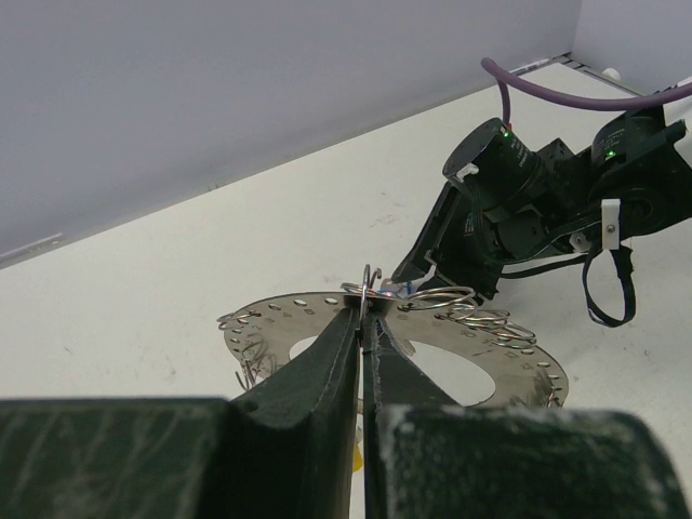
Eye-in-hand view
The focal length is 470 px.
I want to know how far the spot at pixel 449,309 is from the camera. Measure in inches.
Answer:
around 6.0 inches
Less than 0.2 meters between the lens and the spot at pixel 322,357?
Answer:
yes
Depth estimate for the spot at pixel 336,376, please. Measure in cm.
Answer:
around 9.1 centimeters
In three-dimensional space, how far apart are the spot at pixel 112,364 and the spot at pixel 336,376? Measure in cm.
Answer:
around 48.9 centimeters
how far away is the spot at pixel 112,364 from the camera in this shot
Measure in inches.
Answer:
around 19.9 inches
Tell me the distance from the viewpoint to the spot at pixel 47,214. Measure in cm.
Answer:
around 67.6 centimeters
